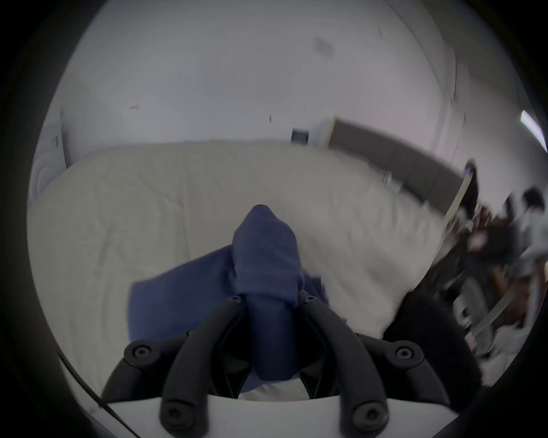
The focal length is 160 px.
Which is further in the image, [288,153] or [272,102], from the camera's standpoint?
[272,102]

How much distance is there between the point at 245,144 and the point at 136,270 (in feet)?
2.17

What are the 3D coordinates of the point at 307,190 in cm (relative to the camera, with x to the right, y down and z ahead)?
(8.6, -7.6, 40.9)

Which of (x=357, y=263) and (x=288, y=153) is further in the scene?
(x=288, y=153)

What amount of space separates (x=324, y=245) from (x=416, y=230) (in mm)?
348

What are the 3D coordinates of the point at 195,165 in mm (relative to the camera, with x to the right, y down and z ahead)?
(-237, -162, 431)

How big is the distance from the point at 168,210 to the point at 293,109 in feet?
4.14

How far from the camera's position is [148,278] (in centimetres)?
16.2

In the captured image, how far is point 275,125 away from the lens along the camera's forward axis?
1.14 metres

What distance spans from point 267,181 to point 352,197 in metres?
0.24

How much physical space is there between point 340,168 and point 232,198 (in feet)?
1.59

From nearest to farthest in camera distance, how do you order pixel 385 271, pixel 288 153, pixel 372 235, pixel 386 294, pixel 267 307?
pixel 267 307 < pixel 386 294 < pixel 385 271 < pixel 372 235 < pixel 288 153

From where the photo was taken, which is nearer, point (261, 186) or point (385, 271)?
point (385, 271)

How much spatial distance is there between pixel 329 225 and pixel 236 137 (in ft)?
2.78

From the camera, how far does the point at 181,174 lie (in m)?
0.38

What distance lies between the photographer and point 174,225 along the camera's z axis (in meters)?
0.24

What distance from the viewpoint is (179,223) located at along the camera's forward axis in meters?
0.25

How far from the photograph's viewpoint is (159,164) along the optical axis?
41.9cm

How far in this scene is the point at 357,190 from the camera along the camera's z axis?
474mm

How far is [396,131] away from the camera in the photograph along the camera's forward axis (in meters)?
0.83

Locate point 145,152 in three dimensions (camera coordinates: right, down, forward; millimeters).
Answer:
(-545, -284, 508)

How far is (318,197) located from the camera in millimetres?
392

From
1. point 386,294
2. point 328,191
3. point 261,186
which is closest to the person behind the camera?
point 386,294
